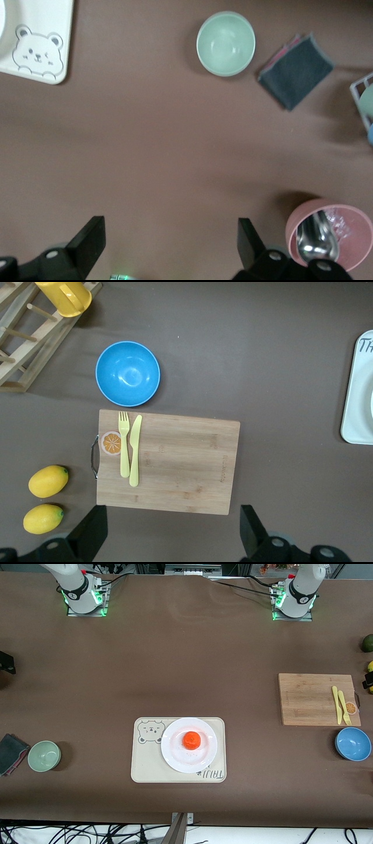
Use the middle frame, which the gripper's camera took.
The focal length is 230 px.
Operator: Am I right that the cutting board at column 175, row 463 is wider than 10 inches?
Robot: yep
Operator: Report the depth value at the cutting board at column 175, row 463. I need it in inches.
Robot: 21.3 inches
